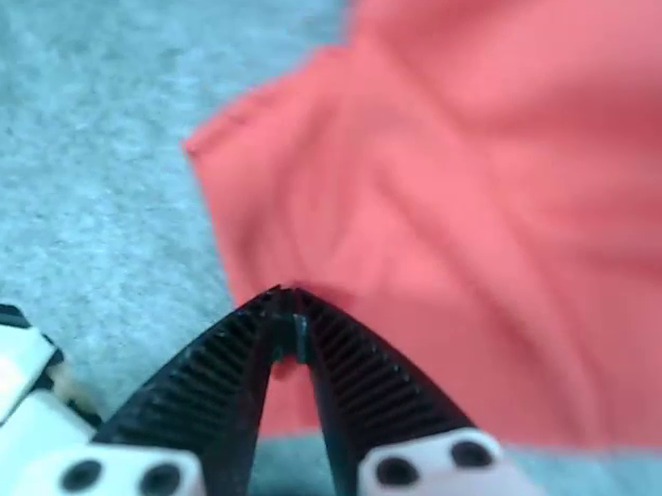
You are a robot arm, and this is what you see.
**Question:** I'd like the distance from the camera to the spot at (335, 324).
**Answer:** 116 mm

**Question:** I'd like the distance from the camera to the spot at (504, 212).
**Answer:** 122 mm

**Question:** I'd like the distance from the camera to the spot at (323, 51).
**Answer:** 105 mm

**Question:** I'd like the distance from the camera to the spot at (543, 447).
**Answer:** 166 mm

**Question:** I'd like the distance from the camera to the spot at (52, 229).
**Answer:** 133 mm

